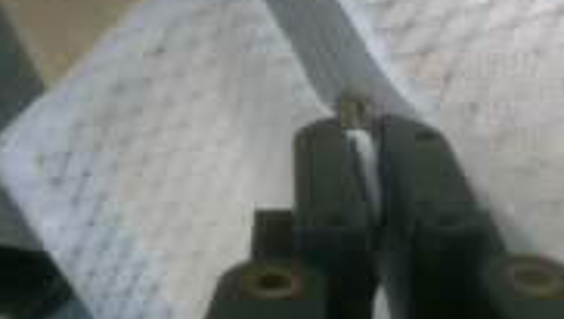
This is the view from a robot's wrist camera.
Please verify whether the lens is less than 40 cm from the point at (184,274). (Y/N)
Y.
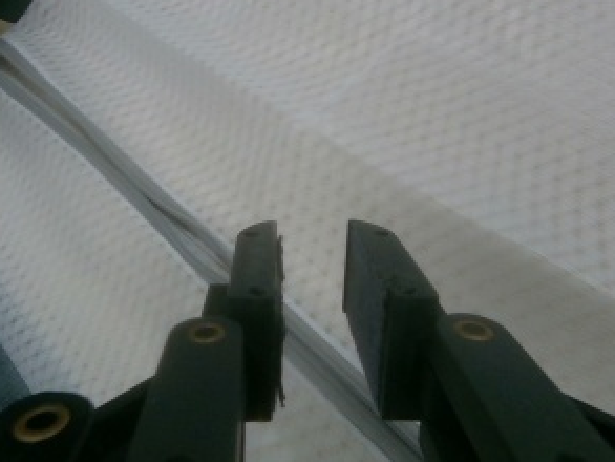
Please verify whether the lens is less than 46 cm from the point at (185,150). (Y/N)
Y.
